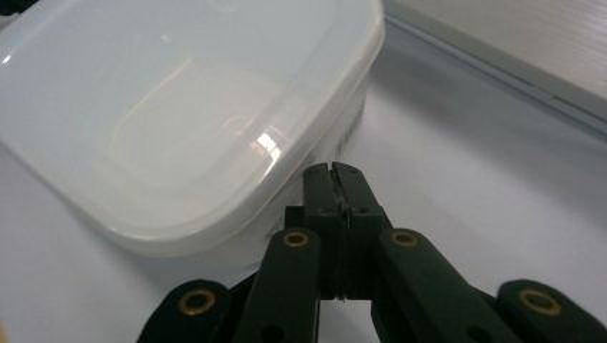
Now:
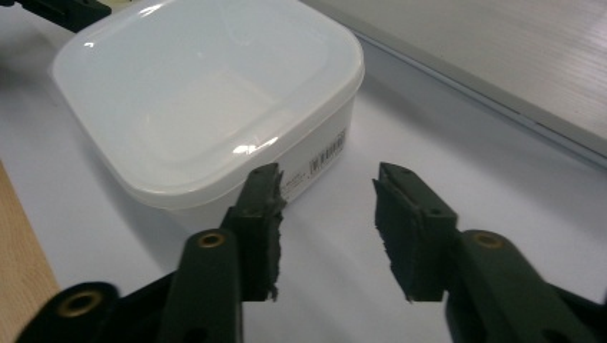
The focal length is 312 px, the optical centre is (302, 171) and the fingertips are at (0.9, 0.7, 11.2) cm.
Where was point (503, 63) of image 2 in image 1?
[515, 22]
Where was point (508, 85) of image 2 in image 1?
[521, 50]
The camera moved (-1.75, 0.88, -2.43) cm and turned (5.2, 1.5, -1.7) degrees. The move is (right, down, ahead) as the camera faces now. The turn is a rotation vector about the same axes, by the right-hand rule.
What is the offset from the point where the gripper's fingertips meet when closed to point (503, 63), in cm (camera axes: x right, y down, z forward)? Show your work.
Same point in image 1: (515, 22)
Lens distortion: small
Without the rotation = (515, 22) rotated by (-5.2, -1.5, 1.7) degrees = (499, 63)
Shift in x = 499 − 503 = -4 px, too small to triangulate
Depth by eye ≈ 18.8 cm
Right of the camera = (x − centre x) × depth ÷ focal length = (503 − 302) × 18.8 ÷ 312 = 12.1 cm
Down from the camera = (y − centre y) × depth ÷ focal length = (63 − 171) × 18.8 ÷ 312 = -6.5 cm
Offset = (right, down, depth) − fingertips = (12.1, -6.5, 18.8) − (0.9, 0.7, 11.2) = (11.2, -7.2, 7.6) cm
If I closed now, would that point be between the fingertips? no
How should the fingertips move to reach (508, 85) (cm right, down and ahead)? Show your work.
Same point in image 1: (521, 50)
Lens distortion: small
Without the rotation = (521, 50) rotated by (-5.2, -1.5, 1.7) degrees = (506, 89)
Shift in y = 89 − 85 = 4 px, too small to triangulate
Depth by eye ≈ 17.8 cm
Right of the camera ≈ 11.9 cm
Down from the camera ≈ -5.0 cm
Offset = (right, down, depth) − fingertips = (11.9, -5.0, 17.8) − (0.9, 0.7, 11.2) = (11.0, -5.7, 6.6) cm
If I closed now, would that point be between the fingertips? no
